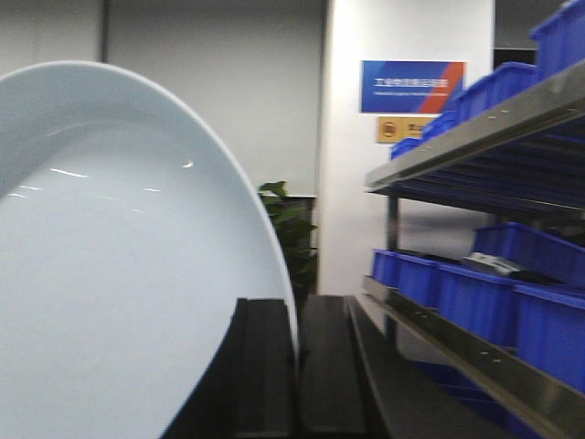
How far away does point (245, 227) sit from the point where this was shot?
14.8 centimeters
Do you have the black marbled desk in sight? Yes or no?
no
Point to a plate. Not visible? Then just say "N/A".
(119, 275)
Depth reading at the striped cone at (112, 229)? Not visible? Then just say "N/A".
N/A
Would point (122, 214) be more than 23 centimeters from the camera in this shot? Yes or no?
no
